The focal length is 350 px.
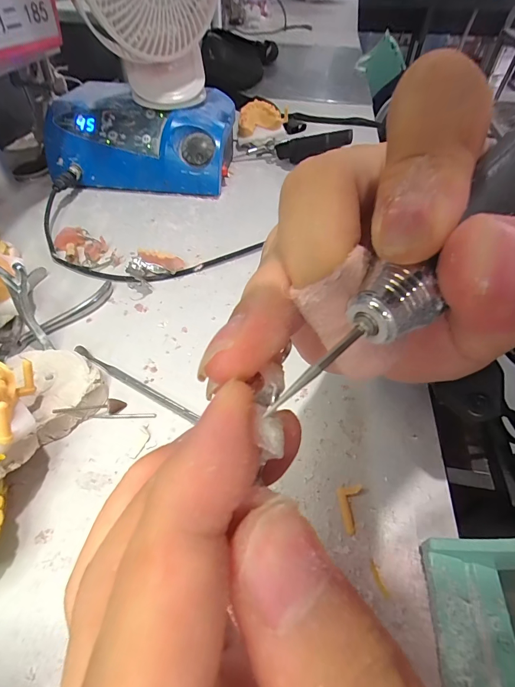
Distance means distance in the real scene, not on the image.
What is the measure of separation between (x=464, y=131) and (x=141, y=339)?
26.4 cm

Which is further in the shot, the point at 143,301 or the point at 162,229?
the point at 162,229

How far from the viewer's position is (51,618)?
169 millimetres

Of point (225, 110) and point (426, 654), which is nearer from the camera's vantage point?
point (426, 654)

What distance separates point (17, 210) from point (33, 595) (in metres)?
0.439

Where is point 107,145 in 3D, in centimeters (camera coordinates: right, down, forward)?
(-19.1, -25.1, 44.5)

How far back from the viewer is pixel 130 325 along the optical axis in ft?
0.995

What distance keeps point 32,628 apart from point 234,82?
40.09 inches

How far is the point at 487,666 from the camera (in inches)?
6.00

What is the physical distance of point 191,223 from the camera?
0.419m

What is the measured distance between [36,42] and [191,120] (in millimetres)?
173

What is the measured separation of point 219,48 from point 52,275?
3.324ft

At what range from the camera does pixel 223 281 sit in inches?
13.54

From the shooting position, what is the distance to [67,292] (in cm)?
33.3

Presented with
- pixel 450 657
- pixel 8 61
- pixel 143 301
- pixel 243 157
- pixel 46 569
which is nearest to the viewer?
pixel 450 657

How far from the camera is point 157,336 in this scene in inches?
11.63

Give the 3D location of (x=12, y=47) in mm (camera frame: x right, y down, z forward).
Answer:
(-256, -308, 366)

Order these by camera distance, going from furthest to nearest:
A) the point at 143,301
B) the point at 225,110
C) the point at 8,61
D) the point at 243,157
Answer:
the point at 243,157 → the point at 225,110 → the point at 8,61 → the point at 143,301

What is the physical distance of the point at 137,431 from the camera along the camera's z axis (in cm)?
23.5

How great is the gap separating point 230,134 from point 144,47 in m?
0.147

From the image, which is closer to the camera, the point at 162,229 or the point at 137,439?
the point at 137,439

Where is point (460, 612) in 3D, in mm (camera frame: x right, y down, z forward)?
(95, 126, 165)

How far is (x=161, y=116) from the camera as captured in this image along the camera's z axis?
0.448 metres
